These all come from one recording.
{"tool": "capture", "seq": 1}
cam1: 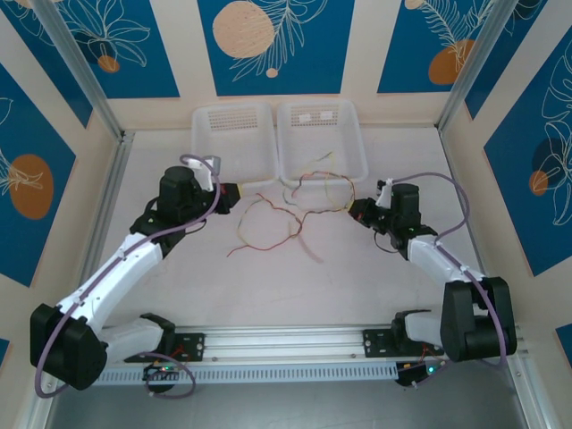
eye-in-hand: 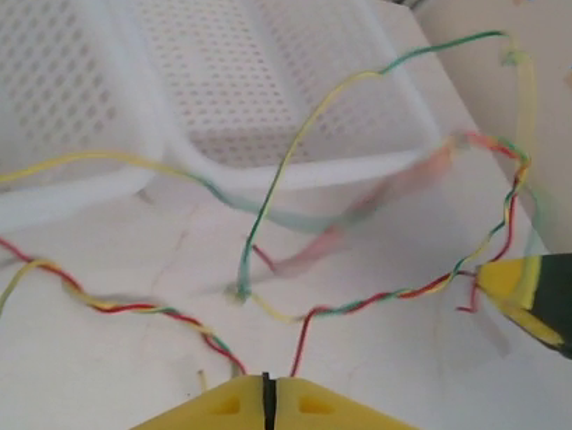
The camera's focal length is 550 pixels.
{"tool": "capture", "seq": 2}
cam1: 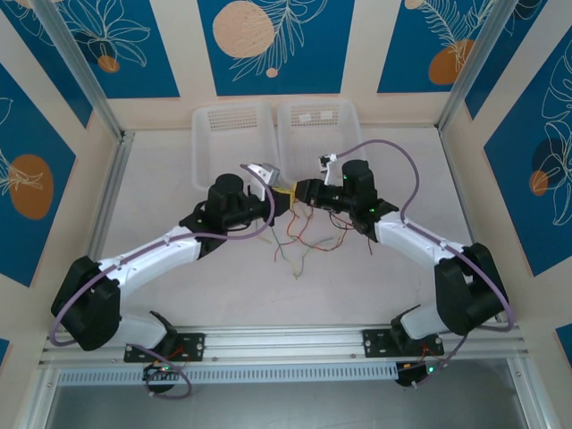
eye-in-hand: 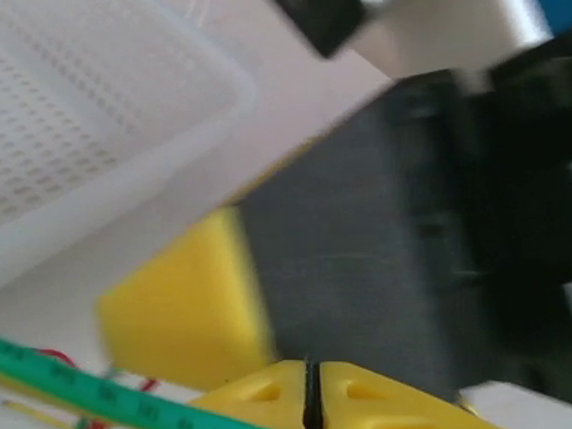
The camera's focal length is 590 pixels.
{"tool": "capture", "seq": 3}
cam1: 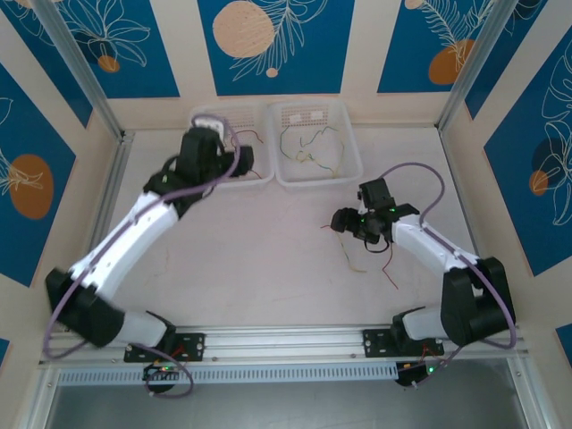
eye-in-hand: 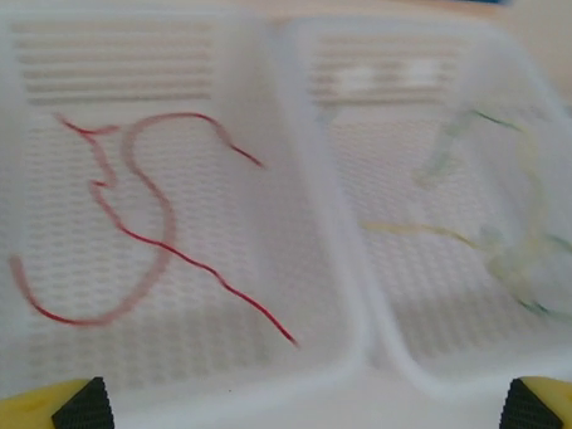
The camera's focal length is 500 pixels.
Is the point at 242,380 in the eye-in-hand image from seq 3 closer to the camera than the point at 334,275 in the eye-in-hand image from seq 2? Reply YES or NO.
NO
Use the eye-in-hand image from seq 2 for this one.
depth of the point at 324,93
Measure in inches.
23.2 inches
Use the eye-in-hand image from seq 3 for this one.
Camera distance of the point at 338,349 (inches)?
12.1 inches
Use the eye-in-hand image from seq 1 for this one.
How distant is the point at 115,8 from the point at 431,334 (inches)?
14.7 inches
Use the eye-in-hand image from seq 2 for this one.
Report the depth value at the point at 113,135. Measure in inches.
16.9 inches
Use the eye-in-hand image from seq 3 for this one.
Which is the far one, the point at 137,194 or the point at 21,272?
The point at 137,194
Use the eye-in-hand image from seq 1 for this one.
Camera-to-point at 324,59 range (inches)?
20.0 inches
